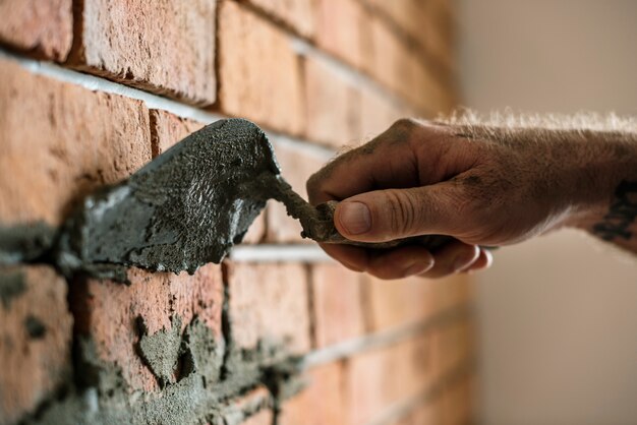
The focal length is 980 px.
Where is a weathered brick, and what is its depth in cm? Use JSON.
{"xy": [149, 305], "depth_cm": 68.4}
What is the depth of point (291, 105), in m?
0.928
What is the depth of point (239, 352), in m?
0.803
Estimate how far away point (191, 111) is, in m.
0.769
